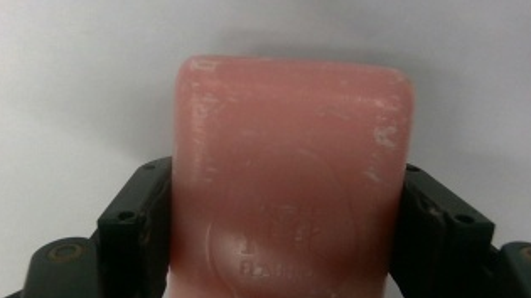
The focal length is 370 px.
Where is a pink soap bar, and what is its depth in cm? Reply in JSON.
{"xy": [292, 127], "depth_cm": 6.6}
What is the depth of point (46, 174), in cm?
11.8
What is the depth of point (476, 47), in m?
0.106
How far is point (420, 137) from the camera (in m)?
0.111
